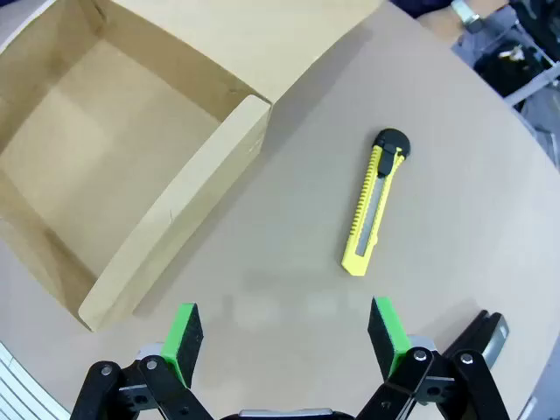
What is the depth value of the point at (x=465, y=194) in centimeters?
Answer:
30.4 cm
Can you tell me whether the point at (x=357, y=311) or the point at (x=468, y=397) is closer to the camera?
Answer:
The point at (x=468, y=397)
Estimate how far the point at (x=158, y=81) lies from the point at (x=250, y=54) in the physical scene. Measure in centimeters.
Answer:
12.1 cm
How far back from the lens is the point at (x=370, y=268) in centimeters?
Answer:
27.5 cm
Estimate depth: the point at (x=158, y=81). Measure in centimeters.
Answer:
27.1 cm
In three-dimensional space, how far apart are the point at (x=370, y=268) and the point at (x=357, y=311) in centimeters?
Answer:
4.1 cm
